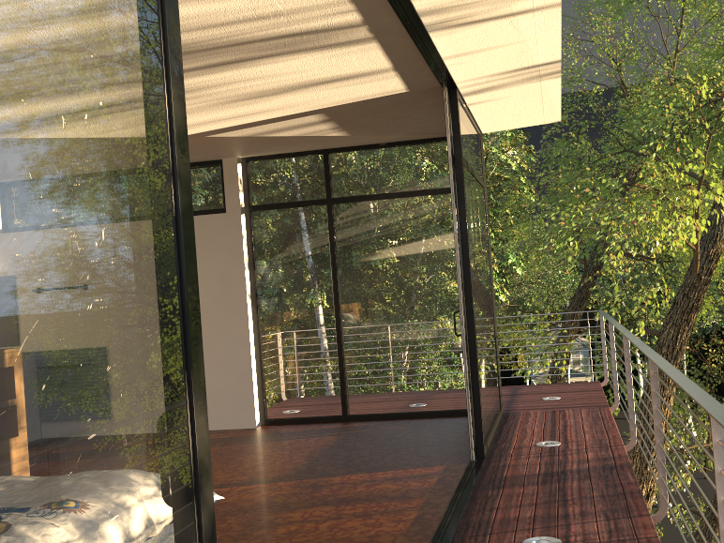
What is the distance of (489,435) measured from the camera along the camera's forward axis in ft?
19.4

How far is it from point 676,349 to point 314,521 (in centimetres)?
656

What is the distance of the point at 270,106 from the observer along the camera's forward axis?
5103 millimetres

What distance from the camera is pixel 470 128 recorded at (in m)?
6.29

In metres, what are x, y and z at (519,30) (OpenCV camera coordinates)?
(0.90, -1.37, 4.67)

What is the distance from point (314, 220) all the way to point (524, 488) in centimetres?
372

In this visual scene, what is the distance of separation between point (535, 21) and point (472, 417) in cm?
252

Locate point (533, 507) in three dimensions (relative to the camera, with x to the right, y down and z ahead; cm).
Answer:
(87, 121, 417)

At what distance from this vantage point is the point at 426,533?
12.9ft

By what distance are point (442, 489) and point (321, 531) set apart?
911 millimetres

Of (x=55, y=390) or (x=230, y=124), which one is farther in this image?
(x=230, y=124)

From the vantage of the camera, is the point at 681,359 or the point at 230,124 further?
the point at 681,359

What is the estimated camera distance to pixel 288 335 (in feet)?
25.2

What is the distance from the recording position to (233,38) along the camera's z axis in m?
3.86

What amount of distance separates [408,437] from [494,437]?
28.5 inches

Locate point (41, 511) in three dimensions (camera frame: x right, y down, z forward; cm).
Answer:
(-35, 27, 95)

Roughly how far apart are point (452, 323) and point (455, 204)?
6.91 feet

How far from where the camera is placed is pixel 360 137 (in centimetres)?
662

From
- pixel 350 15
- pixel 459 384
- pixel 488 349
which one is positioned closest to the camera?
pixel 350 15

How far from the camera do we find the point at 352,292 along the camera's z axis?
7540 mm

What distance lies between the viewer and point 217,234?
773cm

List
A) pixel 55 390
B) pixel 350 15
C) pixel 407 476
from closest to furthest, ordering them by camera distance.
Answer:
pixel 55 390 < pixel 350 15 < pixel 407 476

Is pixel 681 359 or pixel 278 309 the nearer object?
pixel 278 309
